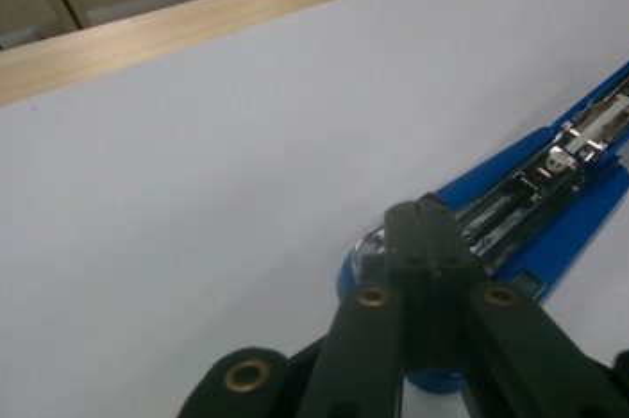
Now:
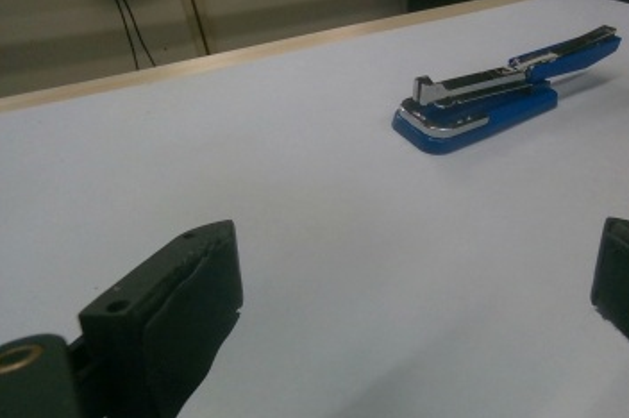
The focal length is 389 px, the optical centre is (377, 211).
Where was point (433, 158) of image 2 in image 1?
[441, 407]
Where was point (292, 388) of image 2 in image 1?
out of view
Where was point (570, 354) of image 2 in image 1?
out of view
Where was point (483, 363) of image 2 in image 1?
out of view
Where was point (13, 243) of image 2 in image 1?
out of view
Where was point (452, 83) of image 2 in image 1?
[471, 219]
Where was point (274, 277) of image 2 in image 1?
out of view
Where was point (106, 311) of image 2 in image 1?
on the gripper
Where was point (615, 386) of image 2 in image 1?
out of view
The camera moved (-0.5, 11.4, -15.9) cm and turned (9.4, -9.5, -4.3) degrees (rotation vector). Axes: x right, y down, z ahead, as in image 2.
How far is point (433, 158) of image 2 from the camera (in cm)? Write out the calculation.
Match in image 1: (441, 407)
Lens distortion: small
Corrected for the turn = (441, 407) rotated by (-9.4, 9.5, 4.3) degrees = (501, 514)
Shift in y = 514 - 158 = 356 px
Pixels from centre = 514 - 211 = 303 px
Depth = (focal length · move down - pixels from centre · move ahead) / shift = (389 · 11.4 - 303 · (-15.9)) / 356 = (4434.6 - (-4817.7)) / 356 = 9252.3 / 356 = 26.0 cm
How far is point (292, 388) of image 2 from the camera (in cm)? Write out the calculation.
Match in image 1: out of view, so can't triangulate
Depth ≈ 14.7 cm
